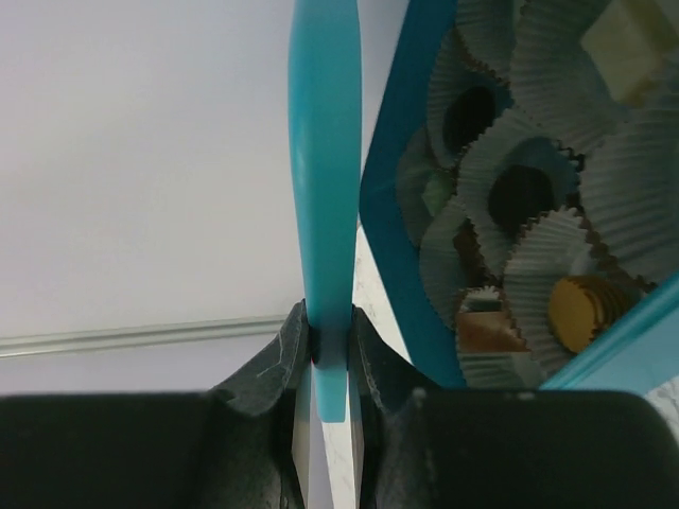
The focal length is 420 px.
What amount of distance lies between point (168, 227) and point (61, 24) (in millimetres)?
247

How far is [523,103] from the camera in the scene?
0.175 meters

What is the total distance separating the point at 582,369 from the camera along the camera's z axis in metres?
0.122

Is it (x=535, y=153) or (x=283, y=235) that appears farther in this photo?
(x=283, y=235)

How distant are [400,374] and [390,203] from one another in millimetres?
226

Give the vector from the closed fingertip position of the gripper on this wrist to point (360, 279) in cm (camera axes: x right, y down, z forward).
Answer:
(2.8, 0.7, 33.5)

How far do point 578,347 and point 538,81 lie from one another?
0.111 m

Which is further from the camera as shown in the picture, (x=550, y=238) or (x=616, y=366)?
(x=550, y=238)

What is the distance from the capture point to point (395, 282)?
0.261 m

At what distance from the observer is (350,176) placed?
0.253 ft

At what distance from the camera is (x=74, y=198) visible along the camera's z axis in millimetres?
393

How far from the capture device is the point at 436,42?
8.90 inches

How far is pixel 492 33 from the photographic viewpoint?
0.200 metres

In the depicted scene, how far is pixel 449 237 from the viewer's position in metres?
0.258

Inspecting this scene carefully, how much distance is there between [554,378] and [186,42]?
0.915 feet

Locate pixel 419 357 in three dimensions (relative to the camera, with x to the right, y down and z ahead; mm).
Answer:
(45, 56, 227)

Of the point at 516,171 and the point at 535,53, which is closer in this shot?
the point at 535,53

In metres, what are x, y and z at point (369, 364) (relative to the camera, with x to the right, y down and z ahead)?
(0.007, 0.024, 0.090)

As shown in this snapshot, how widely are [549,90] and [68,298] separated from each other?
65.2cm

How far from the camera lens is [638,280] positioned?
0.440 ft

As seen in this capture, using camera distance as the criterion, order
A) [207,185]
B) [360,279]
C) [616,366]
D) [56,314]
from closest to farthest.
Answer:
[616,366], [207,185], [360,279], [56,314]

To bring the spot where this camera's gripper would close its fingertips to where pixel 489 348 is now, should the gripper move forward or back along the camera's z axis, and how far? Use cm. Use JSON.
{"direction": "forward", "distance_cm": 6.4}

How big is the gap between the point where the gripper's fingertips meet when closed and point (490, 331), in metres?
0.099

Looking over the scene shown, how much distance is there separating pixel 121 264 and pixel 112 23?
34.7 cm

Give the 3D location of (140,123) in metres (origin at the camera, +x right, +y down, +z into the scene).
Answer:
(-0.154, -0.103, 0.322)

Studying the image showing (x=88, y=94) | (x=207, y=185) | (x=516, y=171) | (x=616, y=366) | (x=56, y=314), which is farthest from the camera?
(x=56, y=314)

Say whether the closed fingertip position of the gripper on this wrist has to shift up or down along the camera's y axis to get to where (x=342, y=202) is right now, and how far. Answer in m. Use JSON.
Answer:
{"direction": "up", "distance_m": 0.031}
